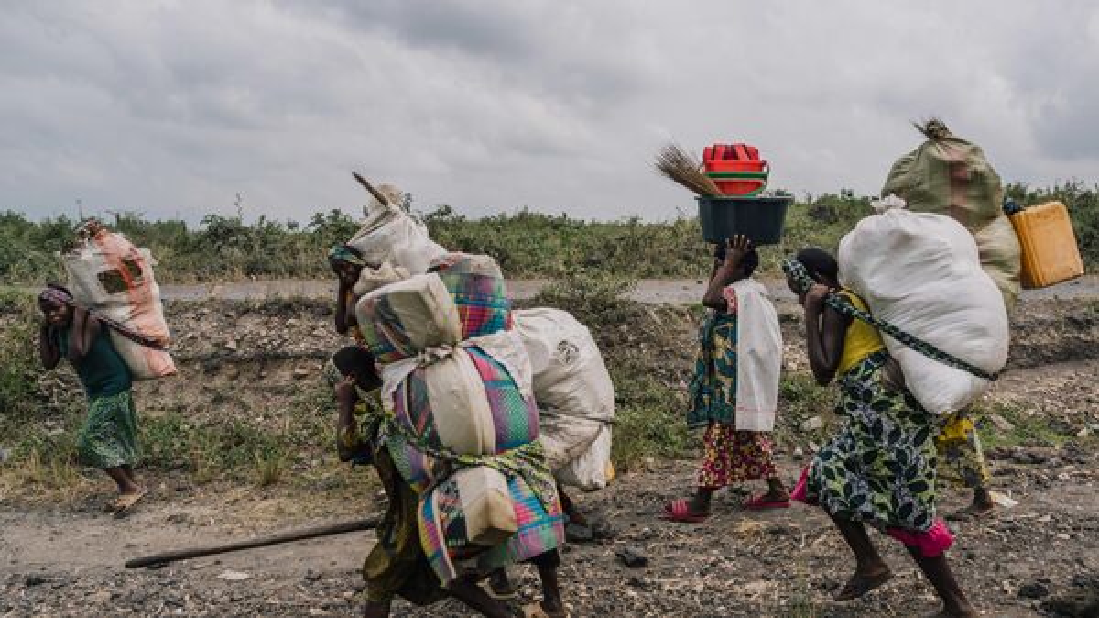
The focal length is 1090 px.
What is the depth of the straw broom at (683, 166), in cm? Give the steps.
Edges: (660, 149), (718, 195)
Actual size: about 36.5 cm
Size in pixels = sqrt((718 - 660)^2 + (195 - 149)^2) = 74 px
Distance from the camera = focal length * actual size / size in pixels = 1090 * 36.5 / 74 = 537.6 cm
